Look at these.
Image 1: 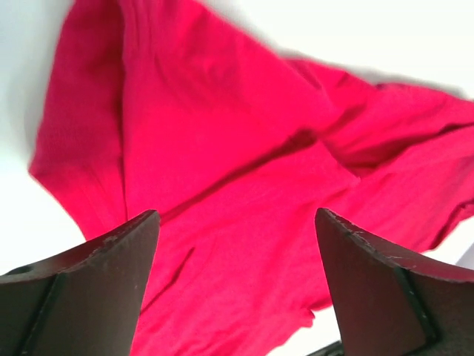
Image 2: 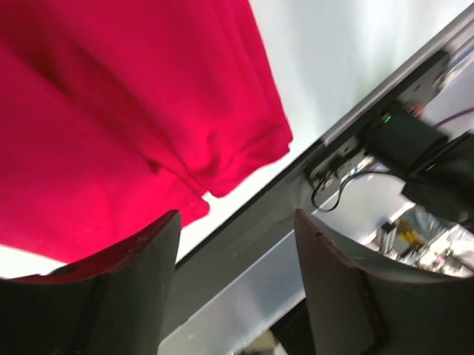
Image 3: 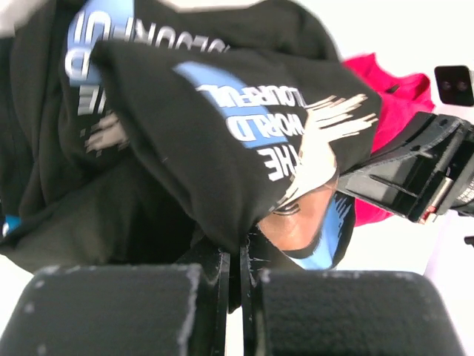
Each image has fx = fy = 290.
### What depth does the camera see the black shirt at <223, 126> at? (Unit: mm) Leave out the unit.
116

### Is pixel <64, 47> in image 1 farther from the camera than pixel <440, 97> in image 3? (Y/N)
N

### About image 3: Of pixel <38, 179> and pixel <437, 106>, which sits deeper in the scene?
pixel <437, 106>

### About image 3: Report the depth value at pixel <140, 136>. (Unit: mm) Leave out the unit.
122

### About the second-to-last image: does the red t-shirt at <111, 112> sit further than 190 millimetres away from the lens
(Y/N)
N

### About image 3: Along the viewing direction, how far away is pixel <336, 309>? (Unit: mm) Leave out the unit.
32

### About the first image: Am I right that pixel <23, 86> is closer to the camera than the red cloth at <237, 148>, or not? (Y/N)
Y

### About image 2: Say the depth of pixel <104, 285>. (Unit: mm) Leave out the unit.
65

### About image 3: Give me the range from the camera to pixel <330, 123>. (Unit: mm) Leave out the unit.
200

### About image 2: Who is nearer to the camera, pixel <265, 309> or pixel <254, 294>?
pixel <254, 294>

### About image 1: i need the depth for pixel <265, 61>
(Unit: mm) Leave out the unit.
155

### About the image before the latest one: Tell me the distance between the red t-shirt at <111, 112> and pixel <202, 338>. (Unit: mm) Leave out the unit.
478

